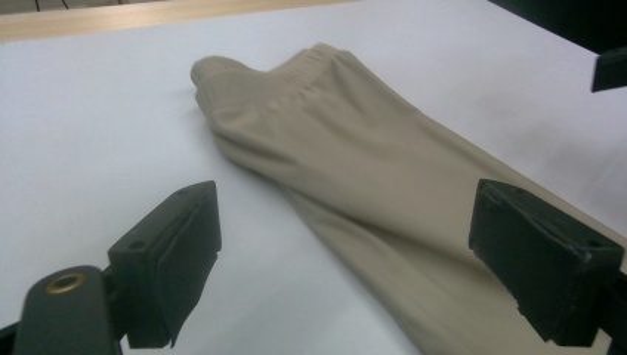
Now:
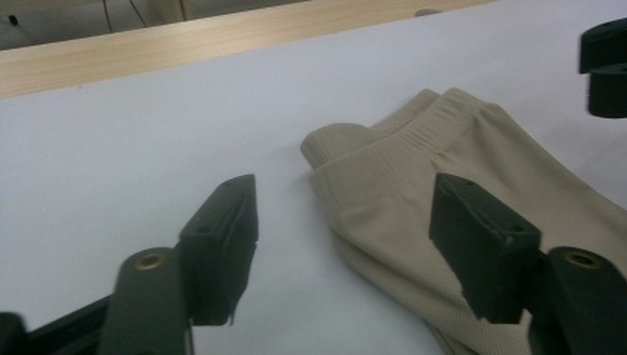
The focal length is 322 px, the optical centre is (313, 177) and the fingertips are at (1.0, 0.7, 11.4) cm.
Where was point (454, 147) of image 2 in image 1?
[317, 82]
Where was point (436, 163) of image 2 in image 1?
[303, 93]
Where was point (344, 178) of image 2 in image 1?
[216, 88]
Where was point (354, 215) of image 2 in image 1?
[224, 112]
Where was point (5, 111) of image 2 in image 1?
out of view
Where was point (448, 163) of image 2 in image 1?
[313, 93]
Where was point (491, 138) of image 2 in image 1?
[345, 75]
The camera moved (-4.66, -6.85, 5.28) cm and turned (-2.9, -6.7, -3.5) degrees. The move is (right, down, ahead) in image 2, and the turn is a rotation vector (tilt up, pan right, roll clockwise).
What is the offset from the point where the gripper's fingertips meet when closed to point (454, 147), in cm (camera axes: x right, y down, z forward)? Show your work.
In image 1: (317, 82)
Lens distortion: small
With the camera's turn undone = (317, 82) rotated by (2.9, 6.7, 3.5) degrees = (362, 65)
Parallax in x = 362 - 454 = -92 px
Pixels from centre = 362 - 313 = 49 px
Depth = (focal length * move right - pixels from centre * move ahead) / parallax = (322 * (-4.66) - 49 * 5.28) / (-92) = (-1500.52 - 258.72) / (-92) = -1759.24 / (-92) = 19.1 cm
Right of the camera = (x - centre x) * depth / focal length = (454 - 313) * 19.1 / 322 = 8.4 cm
Down from the camera = (y - centre y) * depth / focal length = (147 - 177) * 19.1 / 322 = -1.8 cm
From the fingertips = (right, down, depth) - fingertips = (8.4, -1.8, 19.1) - (1.0, 0.7, 11.4) = (7.4, -2.5, 7.7) cm
If I closed now, would that point be between the fingertips? no
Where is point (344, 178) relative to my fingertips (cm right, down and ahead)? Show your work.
In image 1: (216, 88)
Lens distortion: small
With the camera's turn undone = (216, 88) rotated by (2.9, 6.7, 3.5) degrees = (261, 68)
Parallax in y = 68 - 178 = -110 px
Pixels from centre = 68 - 177 = -109 px
Depth = (focal length * move down - pixels from centre * move ahead) / parallax = (322 * (-6.85) - (-109) * 5.28) / (-110) = (-2205.7 - (-575.52)) / (-110) = -1630.18 / (-110) = 14.8 cm
Right of the camera = (x - centre x) * depth / focal length = (344 - 313) * 14.8 / 322 = 1.4 cm
Down from the camera = (y - centre y) * depth / focal length = (178 - 177) * 14.8 / 322 = 0.0 cm
From the fingertips = (right, down, depth) - fingertips = (1.4, 0.0, 14.8) - (1.0, 0.7, 11.4) = (0.4, -0.7, 3.4) cm
If I closed now, would that point be between the fingertips? no
